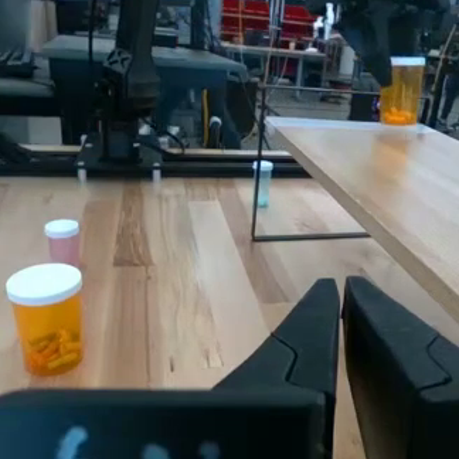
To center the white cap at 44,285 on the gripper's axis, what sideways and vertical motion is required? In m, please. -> It's 0.175 m to the left and 0.090 m down.
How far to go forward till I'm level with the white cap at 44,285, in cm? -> 16.9 cm ahead.
